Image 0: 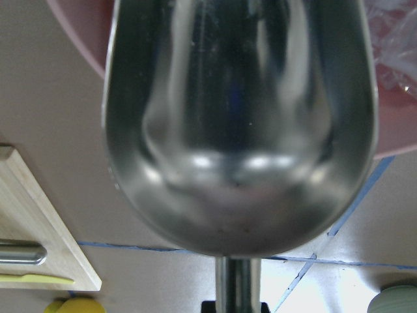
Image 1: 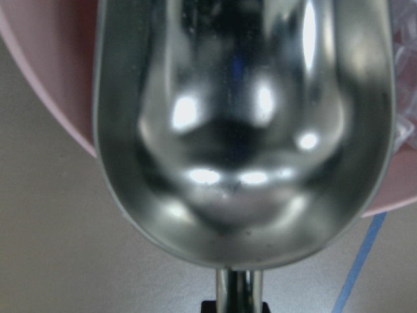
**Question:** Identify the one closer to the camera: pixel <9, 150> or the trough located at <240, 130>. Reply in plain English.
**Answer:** the trough located at <240, 130>

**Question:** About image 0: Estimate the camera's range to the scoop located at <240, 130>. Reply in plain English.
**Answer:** The scoop located at <240, 130> sits about 0.12 metres away.

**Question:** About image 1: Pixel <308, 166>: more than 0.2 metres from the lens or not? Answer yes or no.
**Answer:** no

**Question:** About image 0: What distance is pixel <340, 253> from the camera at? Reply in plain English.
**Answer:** About 0.42 metres.

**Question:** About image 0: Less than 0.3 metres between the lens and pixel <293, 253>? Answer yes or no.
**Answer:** no

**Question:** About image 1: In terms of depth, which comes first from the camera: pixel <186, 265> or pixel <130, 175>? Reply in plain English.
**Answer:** Pixel <130, 175> is closest.

